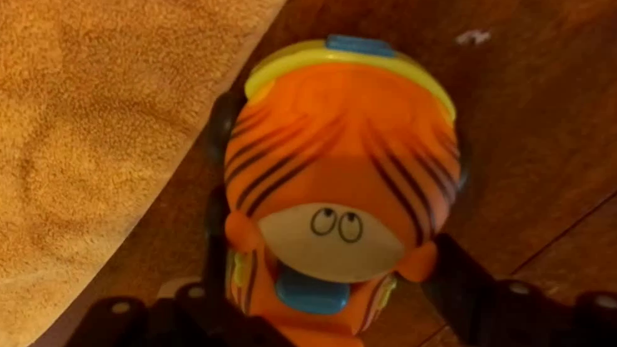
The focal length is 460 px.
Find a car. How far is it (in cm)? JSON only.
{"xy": [342, 149], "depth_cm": 14.2}
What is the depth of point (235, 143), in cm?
15.7
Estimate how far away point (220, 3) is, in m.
0.17
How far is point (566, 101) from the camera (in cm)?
16.9
